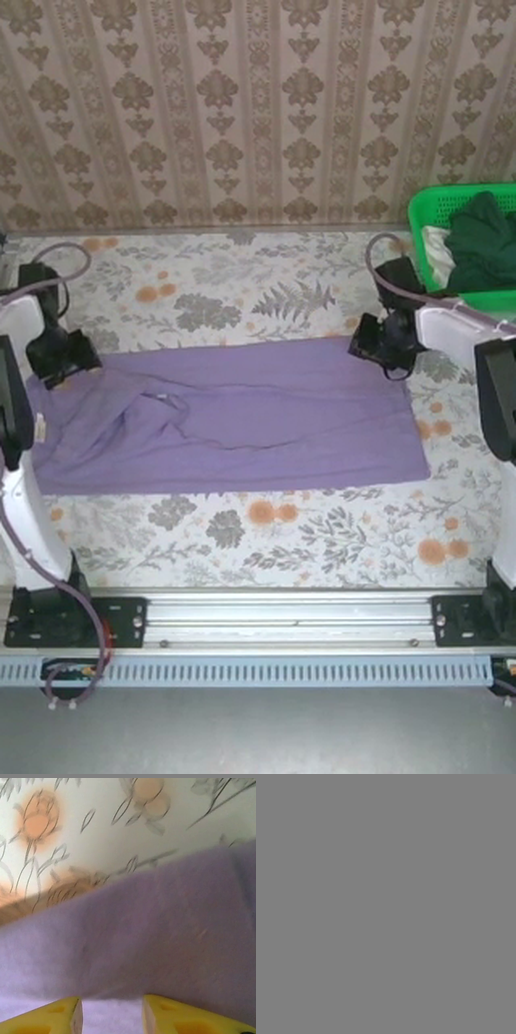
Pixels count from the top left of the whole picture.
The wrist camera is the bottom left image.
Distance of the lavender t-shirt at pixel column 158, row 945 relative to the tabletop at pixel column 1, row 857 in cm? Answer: 7.8 centimeters
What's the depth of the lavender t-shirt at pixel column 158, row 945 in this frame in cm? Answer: 8.9 centimeters
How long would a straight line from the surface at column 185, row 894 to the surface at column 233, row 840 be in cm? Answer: 2.2 centimeters
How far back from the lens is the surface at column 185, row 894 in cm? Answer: 8.5 centimeters
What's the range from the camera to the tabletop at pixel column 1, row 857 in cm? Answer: 10.6 centimeters
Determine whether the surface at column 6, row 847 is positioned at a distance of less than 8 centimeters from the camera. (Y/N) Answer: N
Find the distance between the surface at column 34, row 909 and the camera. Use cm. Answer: 10.6 centimeters
